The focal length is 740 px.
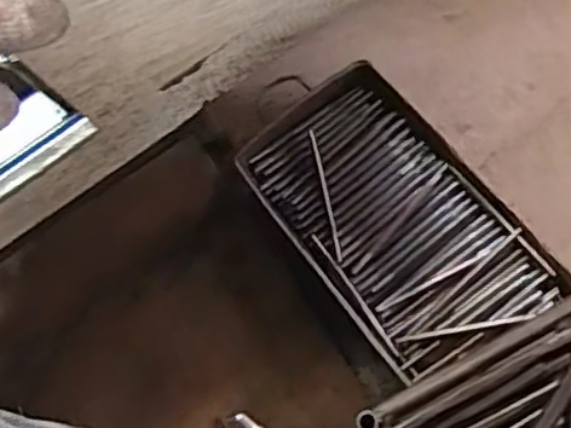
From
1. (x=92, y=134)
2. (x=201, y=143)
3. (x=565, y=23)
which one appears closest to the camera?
(x=92, y=134)

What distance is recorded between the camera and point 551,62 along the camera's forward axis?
4.923ft

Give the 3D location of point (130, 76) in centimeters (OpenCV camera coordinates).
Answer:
(-13.3, -11.8, 64.5)

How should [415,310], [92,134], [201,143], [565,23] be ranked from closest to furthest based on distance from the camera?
[92,134], [415,310], [201,143], [565,23]

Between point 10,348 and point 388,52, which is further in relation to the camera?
point 388,52

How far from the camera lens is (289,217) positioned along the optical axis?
4.496 ft

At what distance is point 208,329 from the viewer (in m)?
1.37

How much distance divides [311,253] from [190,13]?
2.490ft

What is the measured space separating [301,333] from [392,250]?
223 millimetres

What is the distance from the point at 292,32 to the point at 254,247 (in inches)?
26.85

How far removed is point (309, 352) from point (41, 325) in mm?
489

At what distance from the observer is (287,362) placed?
1338 millimetres

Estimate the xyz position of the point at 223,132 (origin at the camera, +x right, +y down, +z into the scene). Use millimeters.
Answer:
(-115, -151, 1382)

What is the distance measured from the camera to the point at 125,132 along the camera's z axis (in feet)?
2.37

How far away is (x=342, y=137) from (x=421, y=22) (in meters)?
0.38

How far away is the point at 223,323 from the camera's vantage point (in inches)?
53.88

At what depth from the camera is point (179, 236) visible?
1.40 meters

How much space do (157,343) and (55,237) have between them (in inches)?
10.62

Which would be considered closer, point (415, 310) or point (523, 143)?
point (415, 310)

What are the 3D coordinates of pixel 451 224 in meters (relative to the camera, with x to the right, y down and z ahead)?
(0.287, 0.018, 1.275)

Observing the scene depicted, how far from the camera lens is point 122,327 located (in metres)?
1.38

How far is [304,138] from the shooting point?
1.38m

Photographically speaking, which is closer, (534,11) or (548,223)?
(548,223)
